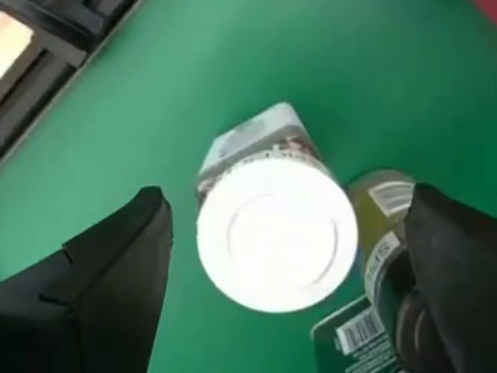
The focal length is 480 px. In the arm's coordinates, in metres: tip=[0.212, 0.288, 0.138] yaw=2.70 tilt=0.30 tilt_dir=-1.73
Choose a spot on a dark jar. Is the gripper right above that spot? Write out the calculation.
Dark jar: pixel (379, 213)
Going straight down, the gripper lands at: (287, 188)
Error right in the image ≈ 0.037 m
Error up in the image ≈ -0.020 m
Image right, in the arm's axes = (cos(yaw), sin(yaw)) = (cos(2.70), sin(2.70)) = (-0.904, 0.427)
Image up, in the arm's axes = (-sin(yaw), cos(yaw)) = (-0.427, -0.904)
Move = error right × image right + error up × image up = 0.037 × (-0.904, 0.427) + (-0.020) × (-0.427, -0.904) = (-0.025, 0.034) m
Target = tip + move = (0.212, 0.288) + (-0.025, 0.034) = (0.187, 0.322) m
Distance to move = √((-0.025)² + 0.034²) = 0.042 m
Lined up (within 0.02 m)? 0.042 ≥ 0.02, so no
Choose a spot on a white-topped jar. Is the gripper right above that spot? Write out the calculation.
White-topped jar: pixel (275, 226)
Going straight down, the gripper lands at: (287, 188)
Error right in the image ≈ -0.004 m
Error up in the image ≈ -0.011 m
Image right, in the arm's axes = (cos(yaw), sin(yaw)) = (cos(2.70), sin(2.70)) = (-0.904, 0.427)
Image up, in the arm's axes = (-sin(yaw), cos(yaw)) = (-0.427, -0.904)
Move = error right × image right + error up × image up = -0.004 × (-0.904, 0.427) + (-0.011) × (-0.427, -0.904) = (0.008, 0.008) m
Target = tip + move = (0.212, 0.288) + (0.008, 0.008) = (0.220, 0.296) m
Distance to move = √(0.008² + 0.008²) = 0.011 m
Lined up (within 0.02 m)? 0.011 < 0.02, so yes
